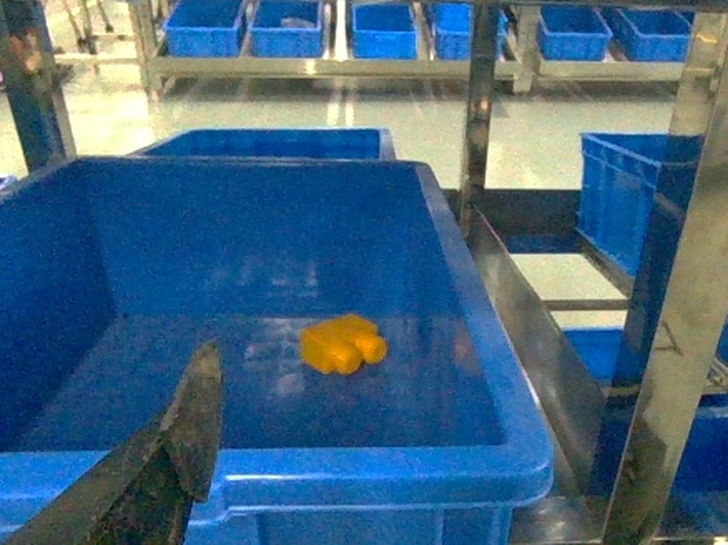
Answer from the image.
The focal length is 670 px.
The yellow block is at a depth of 607 millimetres.
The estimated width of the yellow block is 75 millimetres.
